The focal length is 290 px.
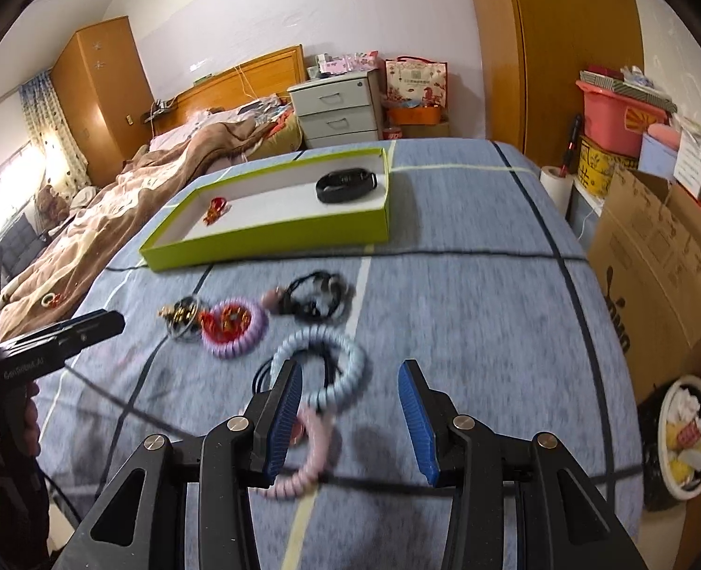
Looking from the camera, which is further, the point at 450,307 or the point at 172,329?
the point at 172,329

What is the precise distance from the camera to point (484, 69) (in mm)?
1143

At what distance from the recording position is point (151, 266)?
0.916ft

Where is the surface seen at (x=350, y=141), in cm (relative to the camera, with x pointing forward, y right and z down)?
(133.6, 0.0, -72.6)

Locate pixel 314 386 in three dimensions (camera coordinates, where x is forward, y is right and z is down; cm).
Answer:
(15.6, -2.1, 5.8)

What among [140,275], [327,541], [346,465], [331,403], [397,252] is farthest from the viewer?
[140,275]

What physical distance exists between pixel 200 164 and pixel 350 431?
3.023 ft

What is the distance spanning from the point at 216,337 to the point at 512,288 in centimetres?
20.9

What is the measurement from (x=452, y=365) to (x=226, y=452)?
4.87 inches

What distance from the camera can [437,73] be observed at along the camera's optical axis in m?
1.199

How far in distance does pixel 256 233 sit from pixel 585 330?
10.27 inches

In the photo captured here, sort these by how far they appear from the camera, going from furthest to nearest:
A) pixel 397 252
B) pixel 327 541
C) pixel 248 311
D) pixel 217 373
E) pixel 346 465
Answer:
pixel 397 252
pixel 248 311
pixel 217 373
pixel 346 465
pixel 327 541

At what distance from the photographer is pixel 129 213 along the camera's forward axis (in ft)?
2.305

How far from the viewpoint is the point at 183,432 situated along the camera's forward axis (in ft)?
0.464

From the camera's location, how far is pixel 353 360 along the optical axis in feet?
0.509

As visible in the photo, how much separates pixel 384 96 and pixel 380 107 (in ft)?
0.318

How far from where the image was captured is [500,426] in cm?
11.7

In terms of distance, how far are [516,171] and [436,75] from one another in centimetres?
138.3

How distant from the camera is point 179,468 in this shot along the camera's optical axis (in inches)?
2.31

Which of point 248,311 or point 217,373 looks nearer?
point 217,373

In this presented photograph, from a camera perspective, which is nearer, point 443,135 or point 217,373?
point 217,373

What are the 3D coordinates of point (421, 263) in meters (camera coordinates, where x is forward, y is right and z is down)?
(0.209, 0.052, -0.016)

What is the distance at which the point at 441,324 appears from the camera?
168 millimetres
